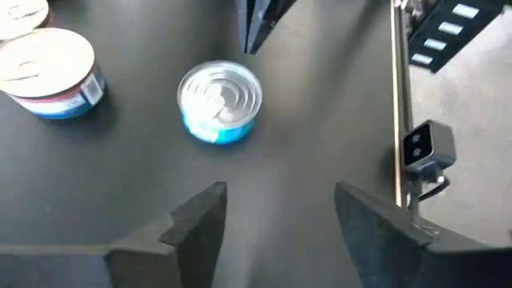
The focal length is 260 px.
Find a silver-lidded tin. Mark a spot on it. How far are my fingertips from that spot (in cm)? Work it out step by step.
Where the fingertips would meet: at (282, 191), depth ≈ 11.0 cm
Silver-lidded tin: at (219, 90), depth ≈ 26.6 cm
Forward = object depth - fingertip depth = 26.6 - 11.0 = 15.6 cm
Right of the fingertips ≈ -5.0 cm
Down from the fingertips ≈ -7.6 cm
Distance = √(forward² + right² + down²) = √(15.6² + (-5.0)² + (-7.6)²) = 18.1 cm
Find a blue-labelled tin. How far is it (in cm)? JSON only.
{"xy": [52, 80], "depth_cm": 23.6}
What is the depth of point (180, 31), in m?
0.345
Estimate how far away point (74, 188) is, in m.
0.237
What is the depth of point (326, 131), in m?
0.308
